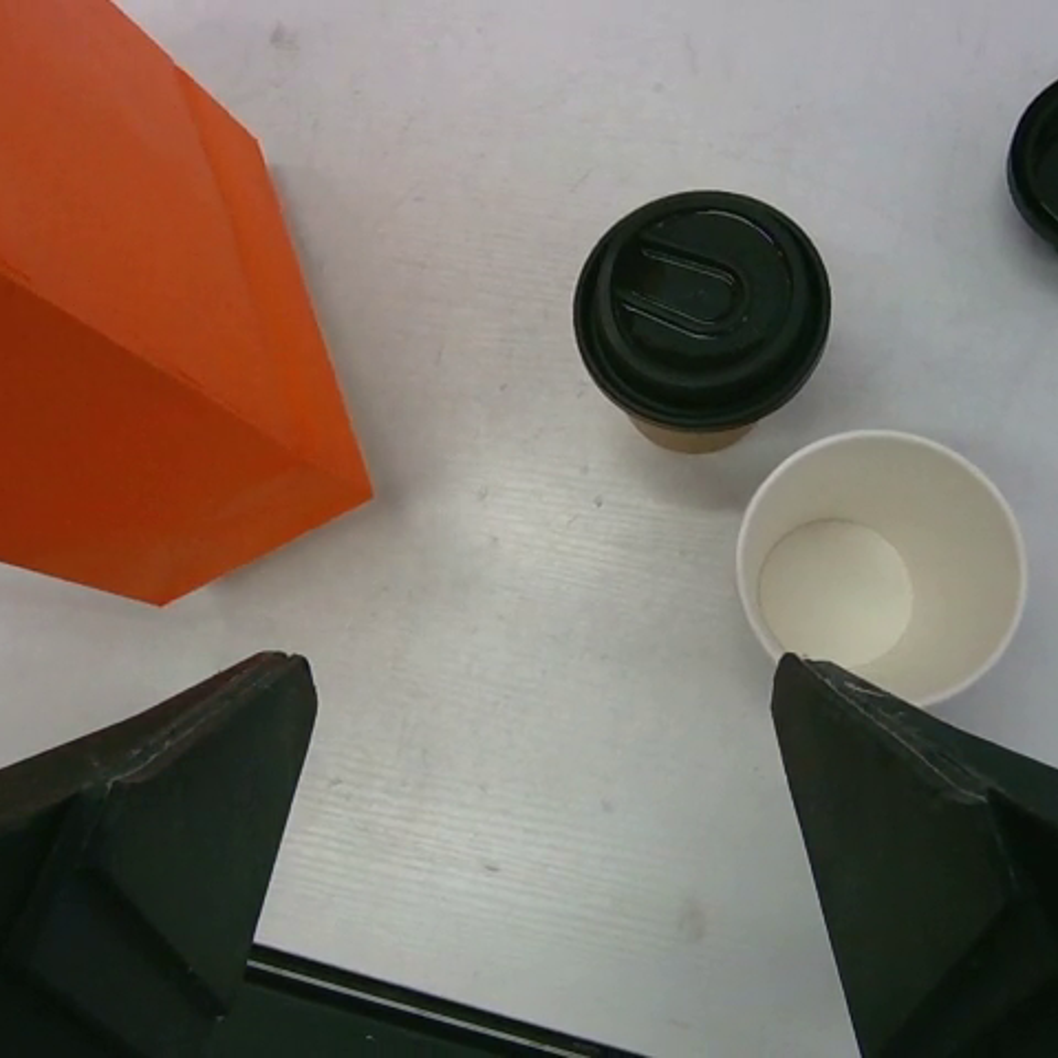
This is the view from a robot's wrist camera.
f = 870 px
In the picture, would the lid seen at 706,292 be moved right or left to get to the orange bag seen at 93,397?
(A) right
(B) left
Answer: B
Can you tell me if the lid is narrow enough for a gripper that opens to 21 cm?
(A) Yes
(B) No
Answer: A
